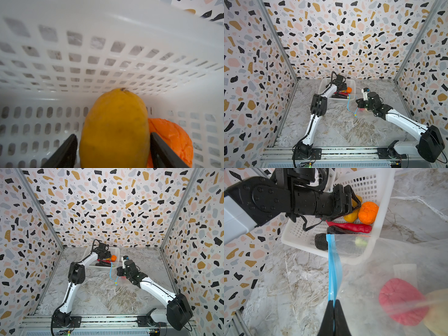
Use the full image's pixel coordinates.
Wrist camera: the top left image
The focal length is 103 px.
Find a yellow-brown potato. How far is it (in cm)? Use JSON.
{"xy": [114, 130], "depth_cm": 7.1}
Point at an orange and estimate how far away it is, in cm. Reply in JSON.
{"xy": [172, 137], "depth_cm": 9.4}
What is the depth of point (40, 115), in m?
0.110
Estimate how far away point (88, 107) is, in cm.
12.6
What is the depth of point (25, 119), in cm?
10.5
